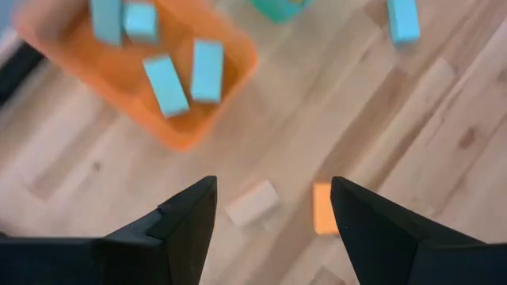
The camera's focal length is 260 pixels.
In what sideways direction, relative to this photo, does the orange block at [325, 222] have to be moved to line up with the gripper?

Left.

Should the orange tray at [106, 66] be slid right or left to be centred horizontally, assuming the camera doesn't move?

Right.

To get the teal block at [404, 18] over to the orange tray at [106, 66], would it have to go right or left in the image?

Left.

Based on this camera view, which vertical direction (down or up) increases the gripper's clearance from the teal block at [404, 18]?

Down.

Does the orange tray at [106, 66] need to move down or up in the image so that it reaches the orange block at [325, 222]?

Down.

